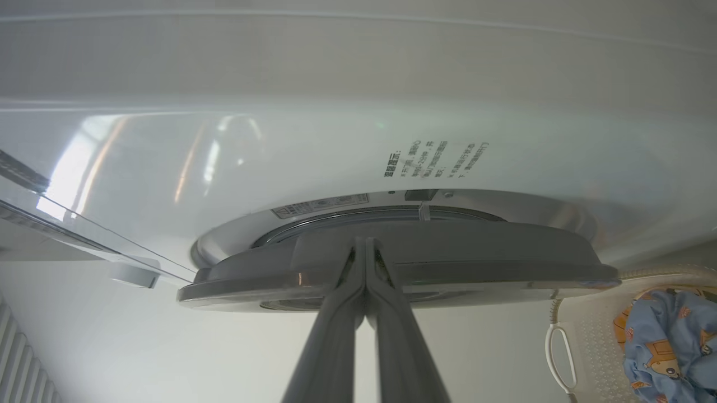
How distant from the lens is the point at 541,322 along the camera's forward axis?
69.0 centimetres

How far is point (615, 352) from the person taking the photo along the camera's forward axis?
16.60 inches

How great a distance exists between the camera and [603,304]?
43.1cm

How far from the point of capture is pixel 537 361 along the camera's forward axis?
0.70m

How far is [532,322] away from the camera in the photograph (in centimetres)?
71.9

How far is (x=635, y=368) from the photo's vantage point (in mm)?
357

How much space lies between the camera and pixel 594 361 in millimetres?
419
